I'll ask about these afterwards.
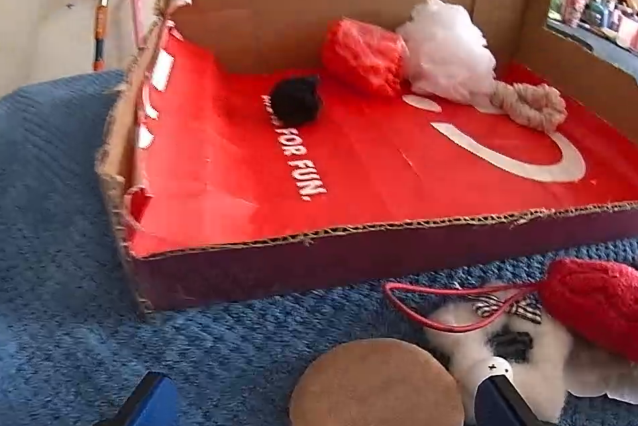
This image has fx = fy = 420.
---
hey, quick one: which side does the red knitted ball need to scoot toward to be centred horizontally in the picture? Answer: Left
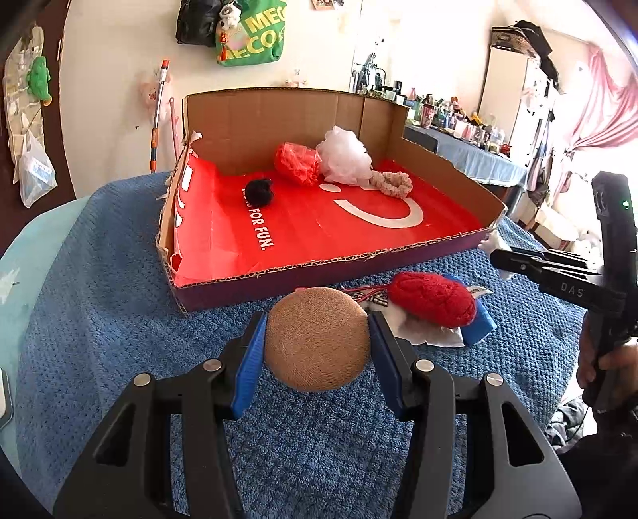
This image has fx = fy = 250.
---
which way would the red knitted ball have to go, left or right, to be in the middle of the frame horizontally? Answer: Left
